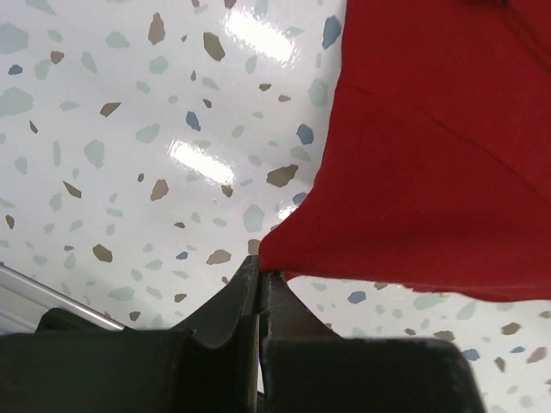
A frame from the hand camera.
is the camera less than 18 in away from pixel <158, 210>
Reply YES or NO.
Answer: YES.
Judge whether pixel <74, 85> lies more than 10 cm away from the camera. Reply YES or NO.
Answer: YES.
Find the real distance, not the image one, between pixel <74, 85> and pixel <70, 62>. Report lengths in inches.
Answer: 0.7 in.
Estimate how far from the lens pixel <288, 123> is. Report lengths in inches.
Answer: 10.1 in.
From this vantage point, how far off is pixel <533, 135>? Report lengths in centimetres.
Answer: 24.0 cm.
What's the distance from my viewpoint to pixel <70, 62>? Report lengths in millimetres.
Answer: 250 mm.
